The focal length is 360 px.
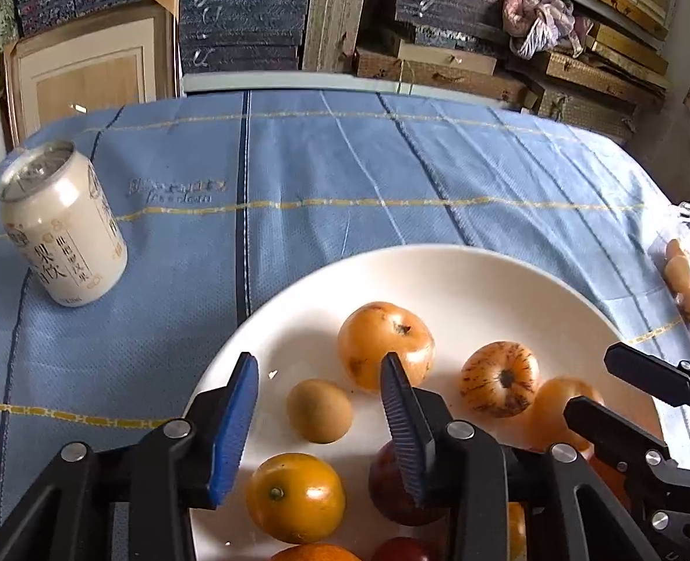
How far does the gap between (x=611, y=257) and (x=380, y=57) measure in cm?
97.2

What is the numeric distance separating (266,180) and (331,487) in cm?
23.3

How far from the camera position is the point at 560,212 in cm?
30.6

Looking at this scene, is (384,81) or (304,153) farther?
(384,81)

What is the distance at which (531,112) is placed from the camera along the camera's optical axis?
1.076m

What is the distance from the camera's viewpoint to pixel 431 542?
11.7 centimetres

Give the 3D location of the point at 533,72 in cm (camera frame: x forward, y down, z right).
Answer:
(95.3, -70.0, 66.3)

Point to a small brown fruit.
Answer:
(318, 409)

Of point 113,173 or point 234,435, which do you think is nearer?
point 234,435

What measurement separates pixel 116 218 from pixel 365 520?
25.9cm

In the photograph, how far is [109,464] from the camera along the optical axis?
2.55 inches

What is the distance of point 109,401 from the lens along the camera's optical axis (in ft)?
0.501

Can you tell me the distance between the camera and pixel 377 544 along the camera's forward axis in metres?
0.122

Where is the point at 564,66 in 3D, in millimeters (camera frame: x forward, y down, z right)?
(854, -688, 737)

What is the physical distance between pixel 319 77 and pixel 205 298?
103.3cm

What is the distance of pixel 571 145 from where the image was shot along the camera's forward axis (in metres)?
0.424

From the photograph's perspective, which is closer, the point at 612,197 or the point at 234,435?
the point at 234,435

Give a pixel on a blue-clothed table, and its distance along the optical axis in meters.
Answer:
[377,165], 0.308 meters

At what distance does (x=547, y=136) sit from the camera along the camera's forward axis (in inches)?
16.69
